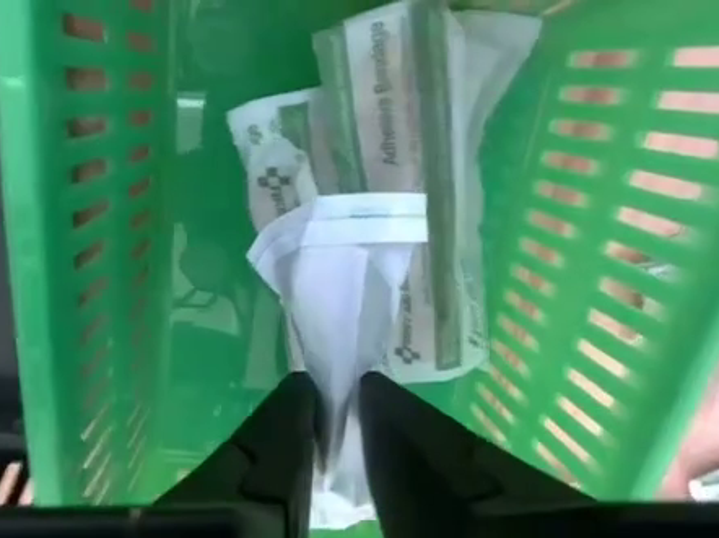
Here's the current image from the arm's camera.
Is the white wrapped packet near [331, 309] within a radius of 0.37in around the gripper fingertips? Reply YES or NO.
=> NO
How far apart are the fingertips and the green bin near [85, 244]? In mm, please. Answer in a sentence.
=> Measured at the fingertips, my distance to the green bin near [85, 244] is 56mm.
